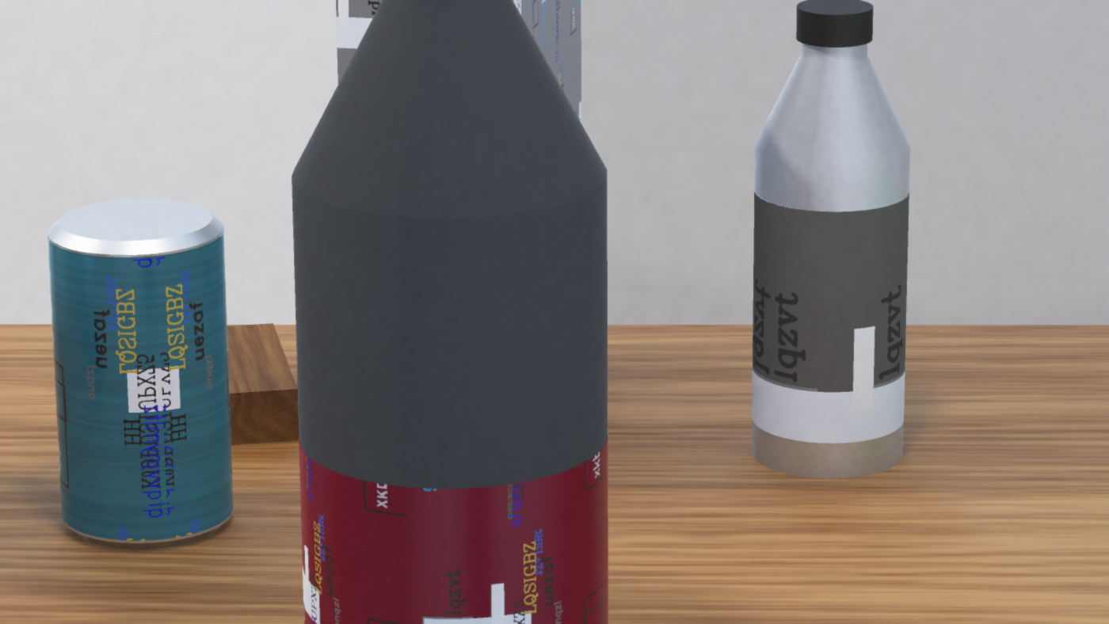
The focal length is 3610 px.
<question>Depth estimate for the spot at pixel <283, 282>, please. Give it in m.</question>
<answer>2.5</answer>
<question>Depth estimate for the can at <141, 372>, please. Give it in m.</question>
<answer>1.3</answer>
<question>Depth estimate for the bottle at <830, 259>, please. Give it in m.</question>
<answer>1.4</answer>
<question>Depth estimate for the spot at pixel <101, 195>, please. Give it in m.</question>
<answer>2.5</answer>
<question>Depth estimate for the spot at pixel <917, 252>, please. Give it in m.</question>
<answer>4.4</answer>
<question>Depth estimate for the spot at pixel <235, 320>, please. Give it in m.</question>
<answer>2.5</answer>
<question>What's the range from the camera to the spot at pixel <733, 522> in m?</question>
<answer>1.4</answer>
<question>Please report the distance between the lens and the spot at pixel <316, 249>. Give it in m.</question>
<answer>1.0</answer>
